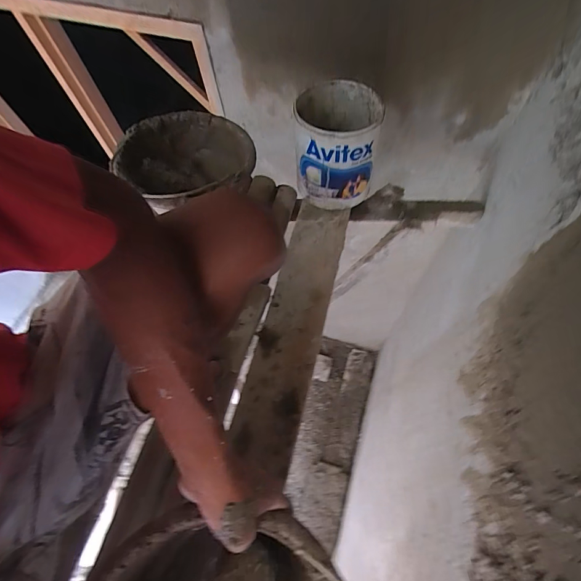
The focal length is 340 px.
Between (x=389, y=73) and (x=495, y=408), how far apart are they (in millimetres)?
888

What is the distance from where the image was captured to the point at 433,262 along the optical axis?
131.6cm

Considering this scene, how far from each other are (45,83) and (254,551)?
1.71 meters

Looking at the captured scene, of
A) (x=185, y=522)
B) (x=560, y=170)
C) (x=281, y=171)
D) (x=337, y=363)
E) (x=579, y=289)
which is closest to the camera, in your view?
(x=185, y=522)

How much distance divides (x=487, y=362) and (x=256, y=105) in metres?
0.95

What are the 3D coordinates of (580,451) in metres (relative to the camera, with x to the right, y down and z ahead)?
(0.293, 0.163, 0.325)

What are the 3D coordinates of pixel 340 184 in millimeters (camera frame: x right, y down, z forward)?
(109, -227, 737)

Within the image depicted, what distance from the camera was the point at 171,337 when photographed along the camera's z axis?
0.28 m

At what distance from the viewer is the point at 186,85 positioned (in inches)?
46.89

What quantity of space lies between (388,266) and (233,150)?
0.91 m

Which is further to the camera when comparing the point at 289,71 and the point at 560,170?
the point at 289,71

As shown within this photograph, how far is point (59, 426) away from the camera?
0.33 meters

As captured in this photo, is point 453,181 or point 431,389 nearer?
point 431,389

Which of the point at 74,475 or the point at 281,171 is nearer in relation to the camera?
the point at 74,475

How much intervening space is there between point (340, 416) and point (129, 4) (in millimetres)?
2405

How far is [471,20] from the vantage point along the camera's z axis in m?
0.83

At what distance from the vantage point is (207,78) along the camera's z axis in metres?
1.09

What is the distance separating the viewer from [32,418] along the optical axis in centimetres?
30.9

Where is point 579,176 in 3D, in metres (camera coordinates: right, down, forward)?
(0.419, -0.165, 0.475)

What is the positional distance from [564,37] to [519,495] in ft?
2.80

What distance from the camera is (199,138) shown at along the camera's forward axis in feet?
2.50

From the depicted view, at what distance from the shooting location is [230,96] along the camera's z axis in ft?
3.59

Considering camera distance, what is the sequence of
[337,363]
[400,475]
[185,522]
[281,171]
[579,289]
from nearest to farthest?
[185,522], [579,289], [400,475], [281,171], [337,363]
